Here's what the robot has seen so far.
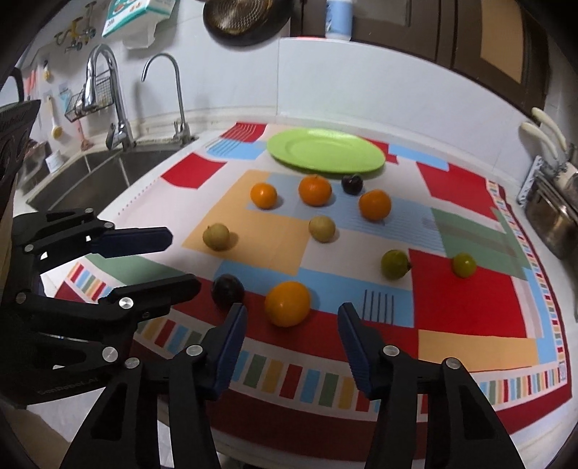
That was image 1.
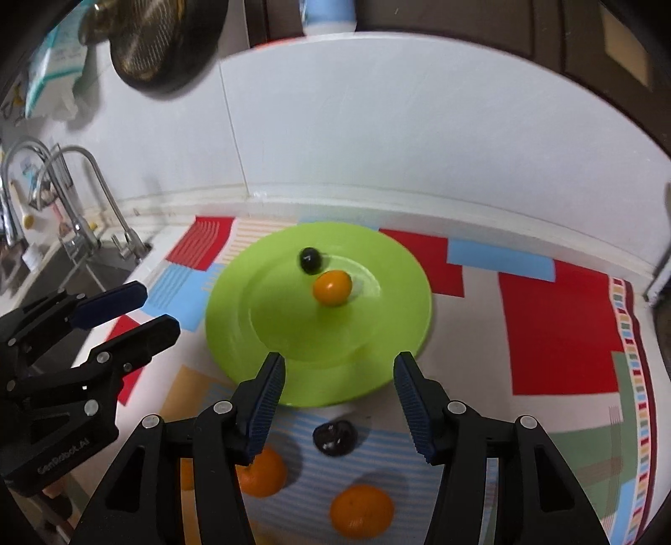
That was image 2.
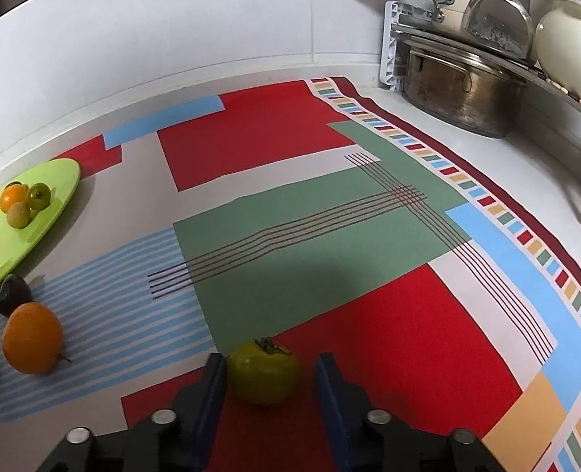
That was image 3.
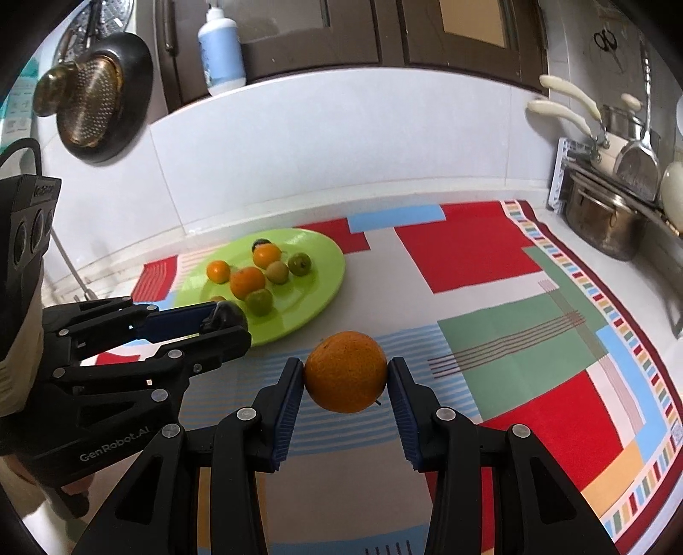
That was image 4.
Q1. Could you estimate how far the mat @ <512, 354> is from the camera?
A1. Around 20.2 centimeters

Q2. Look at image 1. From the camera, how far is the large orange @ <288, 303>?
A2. Around 14.9 centimeters

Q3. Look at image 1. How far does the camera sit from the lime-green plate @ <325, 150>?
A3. Around 39.7 centimeters

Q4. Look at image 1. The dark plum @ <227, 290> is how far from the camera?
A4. Around 15.8 centimeters

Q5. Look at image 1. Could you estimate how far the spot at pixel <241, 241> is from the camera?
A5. Around 22.6 centimeters

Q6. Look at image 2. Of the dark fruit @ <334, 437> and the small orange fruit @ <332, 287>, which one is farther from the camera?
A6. The small orange fruit

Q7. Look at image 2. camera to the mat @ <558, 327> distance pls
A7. Around 20.7 centimeters

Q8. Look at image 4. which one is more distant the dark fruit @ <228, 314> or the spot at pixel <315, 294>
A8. The spot at pixel <315, 294>

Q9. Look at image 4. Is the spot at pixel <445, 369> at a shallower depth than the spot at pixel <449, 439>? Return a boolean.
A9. False

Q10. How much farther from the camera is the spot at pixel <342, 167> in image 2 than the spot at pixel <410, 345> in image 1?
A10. 12.8 centimeters

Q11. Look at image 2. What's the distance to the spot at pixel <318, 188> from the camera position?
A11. Around 30.7 centimeters

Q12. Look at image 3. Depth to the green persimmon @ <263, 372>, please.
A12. Around 10.1 centimeters

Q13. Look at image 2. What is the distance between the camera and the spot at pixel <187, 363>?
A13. Around 21.4 centimeters

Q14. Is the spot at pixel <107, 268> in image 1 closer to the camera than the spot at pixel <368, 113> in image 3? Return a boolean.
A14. True

